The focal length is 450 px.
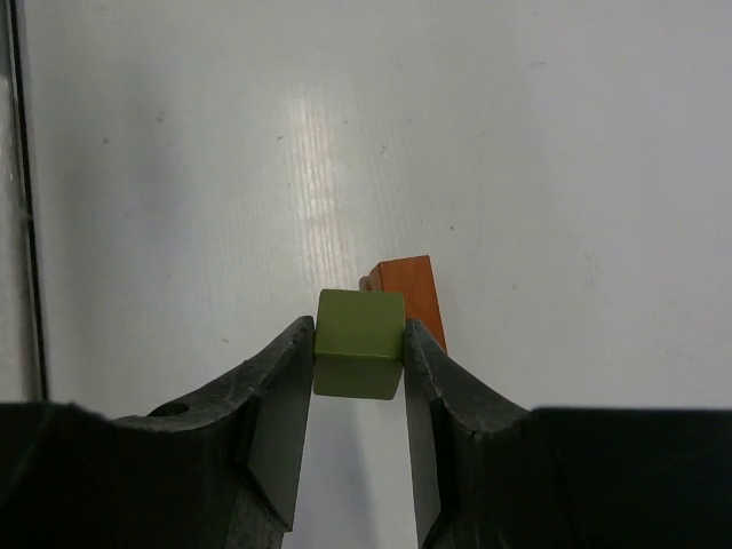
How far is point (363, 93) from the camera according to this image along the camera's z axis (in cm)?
34.2

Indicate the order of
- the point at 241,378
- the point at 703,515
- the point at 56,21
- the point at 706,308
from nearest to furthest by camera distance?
1. the point at 703,515
2. the point at 241,378
3. the point at 56,21
4. the point at 706,308

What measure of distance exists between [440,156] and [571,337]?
6.69 inches

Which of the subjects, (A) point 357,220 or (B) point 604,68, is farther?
(B) point 604,68

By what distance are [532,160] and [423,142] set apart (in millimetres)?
89

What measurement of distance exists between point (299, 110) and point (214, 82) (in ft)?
0.210

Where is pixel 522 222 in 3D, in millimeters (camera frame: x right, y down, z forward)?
(113, -38, 346)

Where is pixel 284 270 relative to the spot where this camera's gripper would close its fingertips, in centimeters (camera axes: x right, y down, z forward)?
(-5.8, -2.0, 16.5)

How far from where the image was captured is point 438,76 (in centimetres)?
35.3

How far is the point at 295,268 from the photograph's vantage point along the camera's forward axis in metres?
0.315

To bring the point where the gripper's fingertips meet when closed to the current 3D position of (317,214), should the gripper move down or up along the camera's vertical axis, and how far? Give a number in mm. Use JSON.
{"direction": "up", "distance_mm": 60}

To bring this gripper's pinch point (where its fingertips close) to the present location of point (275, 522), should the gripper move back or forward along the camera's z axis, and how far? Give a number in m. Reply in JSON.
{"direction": "back", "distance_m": 0.057}

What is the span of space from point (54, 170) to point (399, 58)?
26.1 cm

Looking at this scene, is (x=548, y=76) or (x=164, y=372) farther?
(x=548, y=76)

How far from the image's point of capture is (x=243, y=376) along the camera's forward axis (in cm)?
9.3

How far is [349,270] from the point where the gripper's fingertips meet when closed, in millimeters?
173

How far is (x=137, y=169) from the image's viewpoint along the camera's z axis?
0.309m

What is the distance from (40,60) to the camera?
0.310 m

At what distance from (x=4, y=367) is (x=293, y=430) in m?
0.269

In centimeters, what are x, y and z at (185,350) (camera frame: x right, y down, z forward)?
(-12.6, 5.3, 29.7)

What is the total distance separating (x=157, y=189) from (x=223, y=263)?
69 millimetres

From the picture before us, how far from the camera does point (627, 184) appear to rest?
0.365 meters

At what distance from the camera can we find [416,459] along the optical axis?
0.103 m

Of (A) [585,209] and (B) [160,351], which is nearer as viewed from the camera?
(B) [160,351]

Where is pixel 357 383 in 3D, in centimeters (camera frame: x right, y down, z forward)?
(-0.6, 3.9, 15.6)

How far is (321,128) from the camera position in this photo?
333mm

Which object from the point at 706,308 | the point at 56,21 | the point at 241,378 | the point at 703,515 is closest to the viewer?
the point at 703,515
